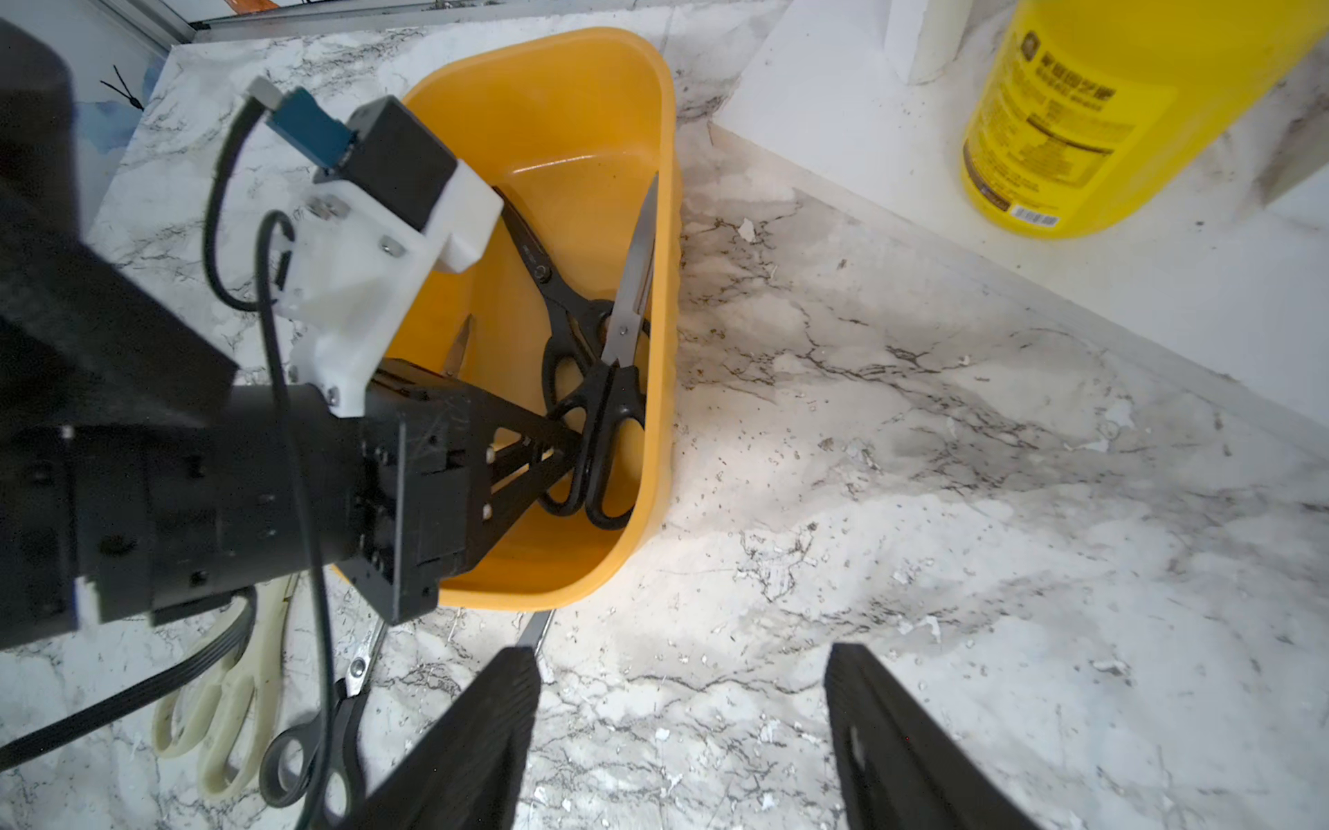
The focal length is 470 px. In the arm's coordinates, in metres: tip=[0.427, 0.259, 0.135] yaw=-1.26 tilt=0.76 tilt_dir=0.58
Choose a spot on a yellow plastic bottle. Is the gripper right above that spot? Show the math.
Yellow plastic bottle: at (1118, 81)
Going straight down, the gripper lands at: (737, 607)
Offset right in the image: about 0.119 m
Offset up in the image: about 0.139 m
Image right, in the arm's axes = (cos(yaw), sin(yaw)) = (cos(-1.26), sin(-1.26)) = (0.306, -0.952)
Image up, in the arm's axes = (-sin(yaw), cos(yaw)) = (0.952, 0.306)
Move = offset right * image right + offset up * image up = 0.119 * (0.306, -0.952) + 0.139 * (0.952, 0.306) = (0.169, -0.071) m
Target = tip + move = (0.427, 0.259) + (0.169, -0.071) = (0.596, 0.188) m
Length of the move = sqrt(0.169^2 + (-0.071)^2) = 0.183 m
Lined up (within 0.02 m)? 0.183 >= 0.02, so no
